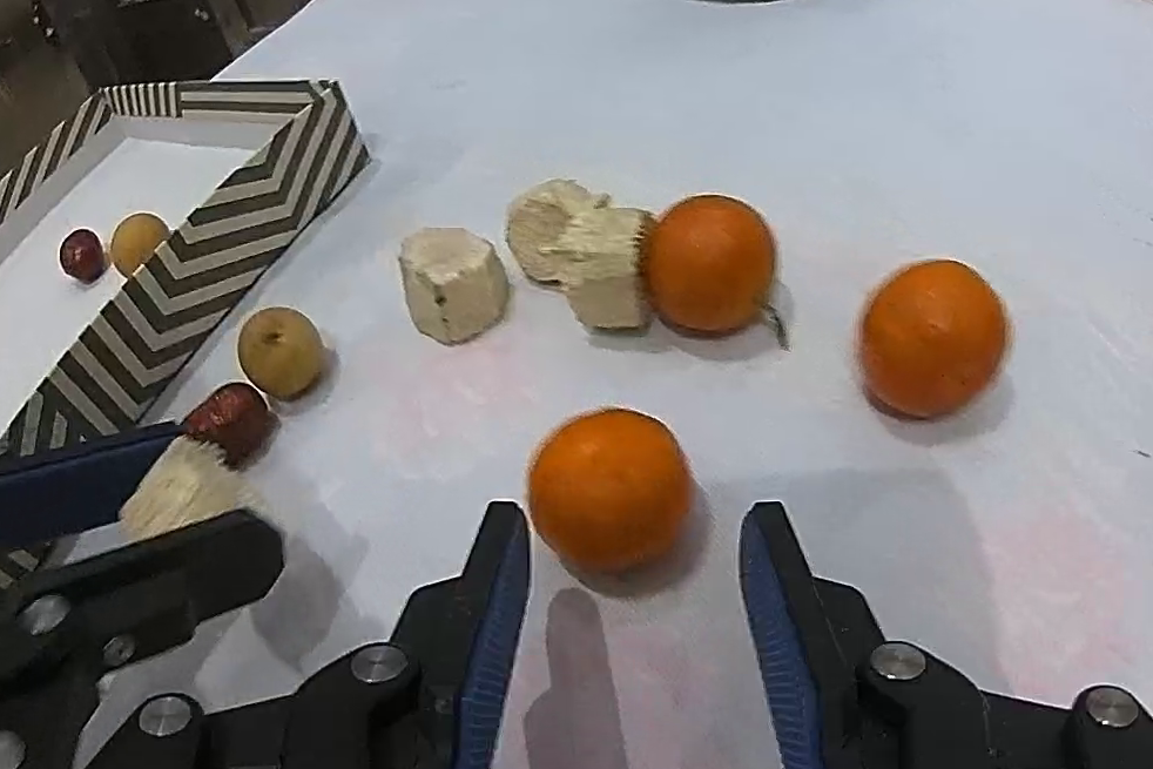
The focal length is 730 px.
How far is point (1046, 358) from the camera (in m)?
0.15
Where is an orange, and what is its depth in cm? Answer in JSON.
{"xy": [611, 490], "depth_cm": 12.5}
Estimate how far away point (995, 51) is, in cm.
24.2
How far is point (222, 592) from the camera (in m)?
0.11
